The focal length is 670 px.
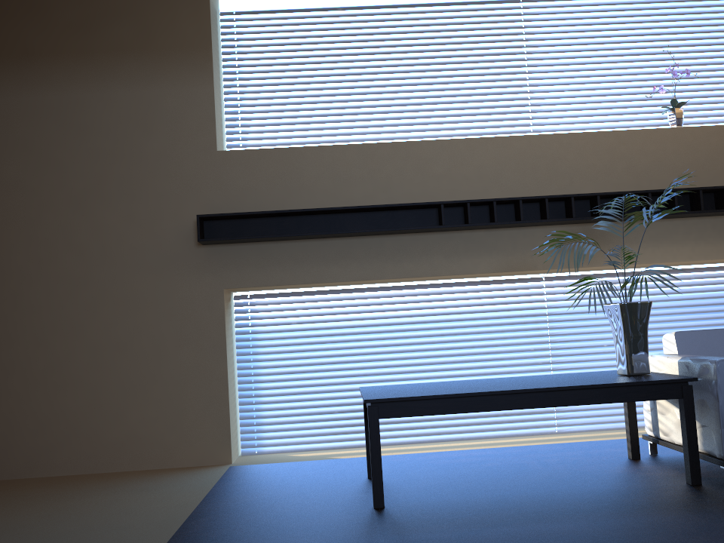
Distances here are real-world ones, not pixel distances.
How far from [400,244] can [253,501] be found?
94.1 inches

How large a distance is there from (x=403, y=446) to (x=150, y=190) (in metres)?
2.98

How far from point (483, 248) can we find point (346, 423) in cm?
188

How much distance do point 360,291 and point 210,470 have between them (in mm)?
1911

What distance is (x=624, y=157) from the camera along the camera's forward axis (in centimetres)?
562

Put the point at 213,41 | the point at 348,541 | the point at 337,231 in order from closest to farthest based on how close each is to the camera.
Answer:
the point at 348,541, the point at 337,231, the point at 213,41

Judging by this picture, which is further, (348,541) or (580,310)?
(580,310)

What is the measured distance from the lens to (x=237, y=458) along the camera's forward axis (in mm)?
5527

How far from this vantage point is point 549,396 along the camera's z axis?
3.77m

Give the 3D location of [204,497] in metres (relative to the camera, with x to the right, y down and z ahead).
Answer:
(-1.00, 1.43, 4.20)

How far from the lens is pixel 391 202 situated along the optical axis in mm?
5524

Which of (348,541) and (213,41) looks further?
(213,41)

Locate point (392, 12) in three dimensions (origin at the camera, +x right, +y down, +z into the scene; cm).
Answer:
(27, -232, 604)

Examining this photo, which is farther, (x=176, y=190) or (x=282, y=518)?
(x=176, y=190)

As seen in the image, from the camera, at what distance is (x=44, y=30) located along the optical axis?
18.2ft

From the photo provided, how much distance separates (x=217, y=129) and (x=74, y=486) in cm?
298

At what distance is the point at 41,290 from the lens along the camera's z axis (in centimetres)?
536

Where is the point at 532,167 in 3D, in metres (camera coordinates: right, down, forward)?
(1.42, -0.87, 5.59)

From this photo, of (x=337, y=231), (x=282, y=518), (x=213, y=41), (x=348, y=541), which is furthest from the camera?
(x=213, y=41)

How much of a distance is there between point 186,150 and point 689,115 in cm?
445

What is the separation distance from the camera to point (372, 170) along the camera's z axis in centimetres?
555

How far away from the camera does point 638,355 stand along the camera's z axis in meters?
4.12

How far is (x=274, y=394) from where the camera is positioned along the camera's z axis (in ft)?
18.7
